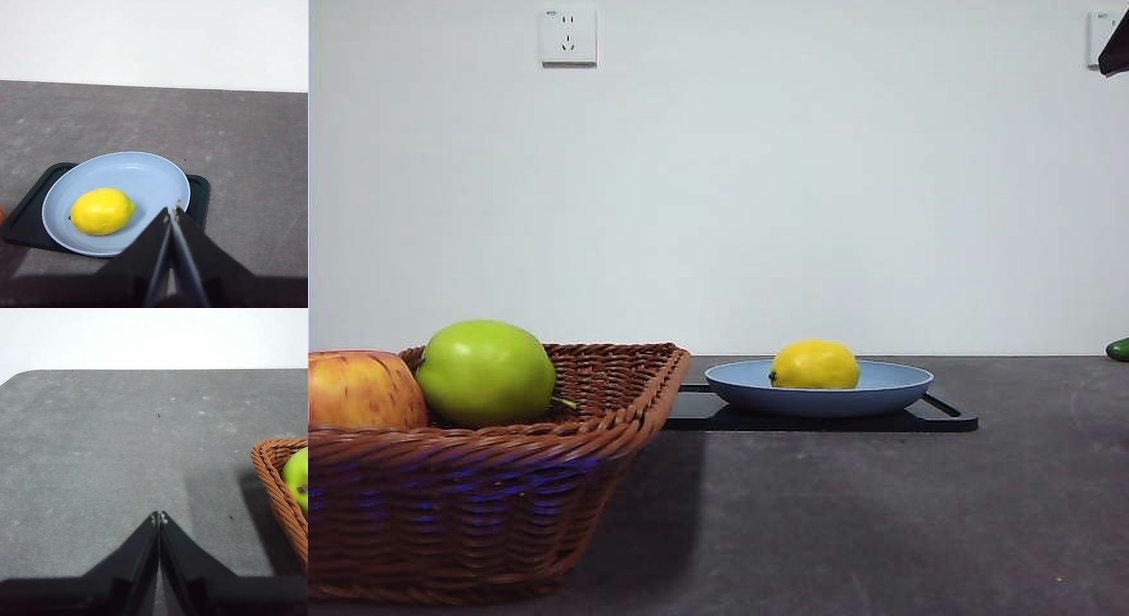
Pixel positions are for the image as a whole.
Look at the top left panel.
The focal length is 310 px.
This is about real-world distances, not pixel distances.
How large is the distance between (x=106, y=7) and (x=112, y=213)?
1.722 feet

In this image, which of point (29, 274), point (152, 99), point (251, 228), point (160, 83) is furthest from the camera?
point (160, 83)

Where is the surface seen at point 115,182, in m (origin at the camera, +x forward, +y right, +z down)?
(0.489, -0.060, 0.045)

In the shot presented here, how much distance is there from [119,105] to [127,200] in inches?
14.77

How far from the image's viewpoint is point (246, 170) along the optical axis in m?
0.51

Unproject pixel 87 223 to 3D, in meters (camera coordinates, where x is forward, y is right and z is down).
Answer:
(0.383, -0.080, 0.084)

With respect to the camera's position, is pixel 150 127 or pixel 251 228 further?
pixel 150 127

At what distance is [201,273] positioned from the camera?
79 mm

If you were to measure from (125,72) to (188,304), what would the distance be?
0.75 m

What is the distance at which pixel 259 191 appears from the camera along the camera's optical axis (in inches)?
18.29

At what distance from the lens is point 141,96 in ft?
2.50

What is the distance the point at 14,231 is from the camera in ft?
1.42

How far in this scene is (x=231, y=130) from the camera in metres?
0.61

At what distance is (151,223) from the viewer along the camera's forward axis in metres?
0.11

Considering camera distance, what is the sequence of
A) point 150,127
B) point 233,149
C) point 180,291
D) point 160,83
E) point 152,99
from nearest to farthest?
point 180,291 → point 233,149 → point 150,127 → point 152,99 → point 160,83

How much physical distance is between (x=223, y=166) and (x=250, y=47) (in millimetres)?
322

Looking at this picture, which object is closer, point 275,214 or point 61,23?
point 275,214

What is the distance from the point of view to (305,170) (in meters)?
0.49

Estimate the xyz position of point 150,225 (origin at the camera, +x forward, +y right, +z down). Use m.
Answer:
(0.110, -0.001, 0.025)

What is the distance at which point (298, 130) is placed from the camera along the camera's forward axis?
23.26 inches

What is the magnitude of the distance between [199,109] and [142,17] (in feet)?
0.80

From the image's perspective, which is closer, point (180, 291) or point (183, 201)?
point (180, 291)

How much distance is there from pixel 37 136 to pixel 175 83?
35.0cm
